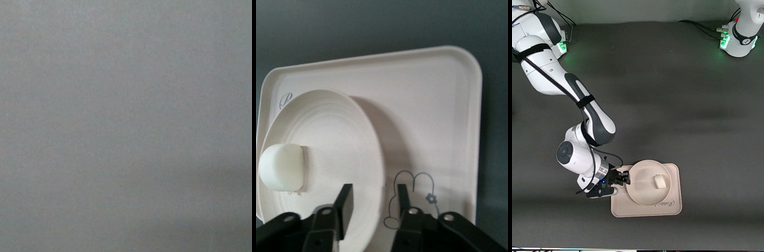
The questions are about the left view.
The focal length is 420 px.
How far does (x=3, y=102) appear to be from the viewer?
0.508m

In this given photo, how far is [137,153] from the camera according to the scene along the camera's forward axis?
502mm

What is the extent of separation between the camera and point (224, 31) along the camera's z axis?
47.2cm

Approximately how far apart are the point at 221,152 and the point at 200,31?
140mm

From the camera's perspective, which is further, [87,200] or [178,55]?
[87,200]

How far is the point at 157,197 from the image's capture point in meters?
0.507

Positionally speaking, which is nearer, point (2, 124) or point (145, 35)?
point (145, 35)

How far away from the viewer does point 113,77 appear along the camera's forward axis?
1.611ft

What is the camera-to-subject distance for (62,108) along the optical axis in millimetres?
502

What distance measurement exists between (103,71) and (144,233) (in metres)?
0.205

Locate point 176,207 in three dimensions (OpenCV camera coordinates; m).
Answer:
(0.062, 0.100, 0.507)

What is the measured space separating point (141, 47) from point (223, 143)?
14.6 centimetres

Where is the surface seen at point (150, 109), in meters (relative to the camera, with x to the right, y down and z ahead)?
(0.028, -0.019, 0.492)

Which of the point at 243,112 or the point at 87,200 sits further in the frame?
the point at 87,200

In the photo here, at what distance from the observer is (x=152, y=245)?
1.697ft

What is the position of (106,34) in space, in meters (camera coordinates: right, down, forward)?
(-0.022, -0.102, 0.484)

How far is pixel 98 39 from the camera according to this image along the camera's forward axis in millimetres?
486

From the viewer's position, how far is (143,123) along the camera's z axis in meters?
0.495

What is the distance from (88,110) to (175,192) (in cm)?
14.3

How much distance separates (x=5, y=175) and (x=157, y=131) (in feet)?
0.648

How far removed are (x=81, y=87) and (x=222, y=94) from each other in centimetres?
16.3
